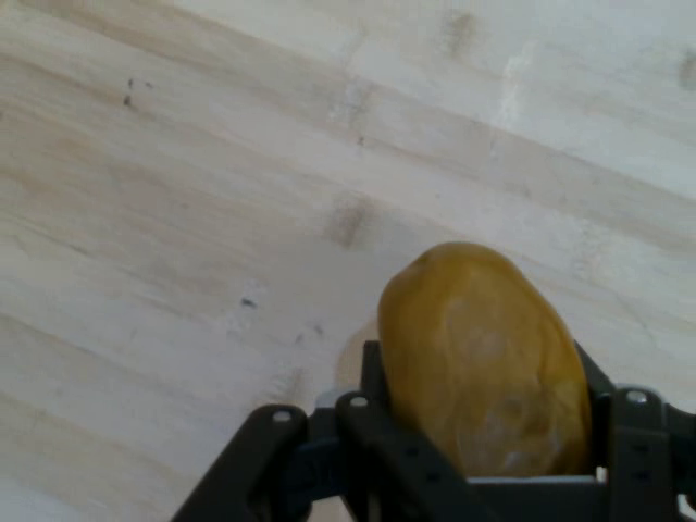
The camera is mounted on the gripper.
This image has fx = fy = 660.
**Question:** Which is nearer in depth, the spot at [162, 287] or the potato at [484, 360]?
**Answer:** the potato at [484, 360]

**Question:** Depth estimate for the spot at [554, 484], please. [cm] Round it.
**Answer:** 11 centimetres

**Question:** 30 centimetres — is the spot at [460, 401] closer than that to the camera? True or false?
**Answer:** true

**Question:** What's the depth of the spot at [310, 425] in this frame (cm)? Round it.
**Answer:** 14 centimetres

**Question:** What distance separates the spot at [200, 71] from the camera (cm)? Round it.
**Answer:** 27 centimetres

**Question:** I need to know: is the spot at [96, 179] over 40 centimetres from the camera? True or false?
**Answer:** false

